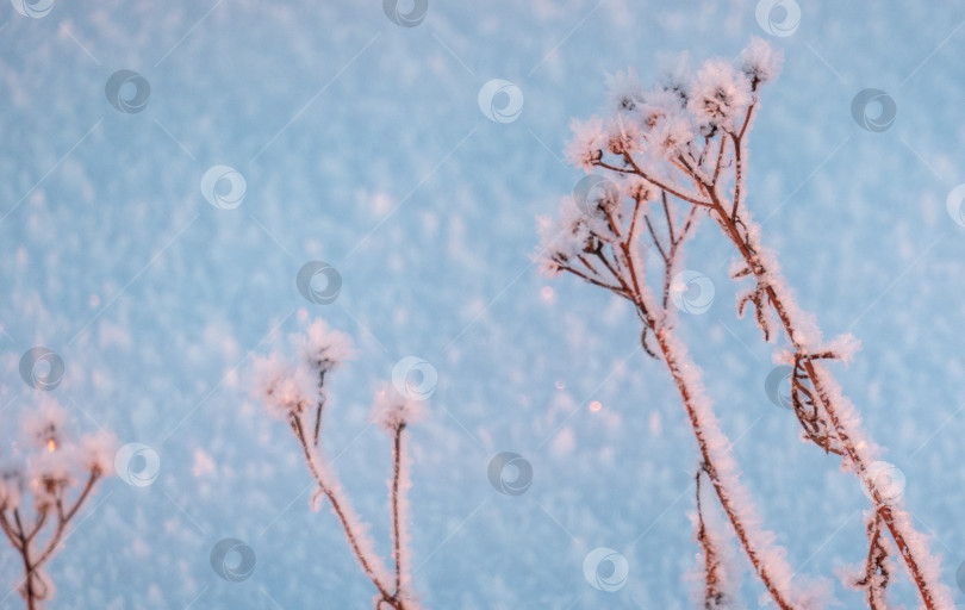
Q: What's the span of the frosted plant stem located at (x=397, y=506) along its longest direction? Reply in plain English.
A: The actual length of the frosted plant stem located at (x=397, y=506) is close to 1.3 inches.
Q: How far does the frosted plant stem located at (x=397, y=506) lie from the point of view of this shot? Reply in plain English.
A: The frosted plant stem located at (x=397, y=506) is at a depth of 8.8 inches.
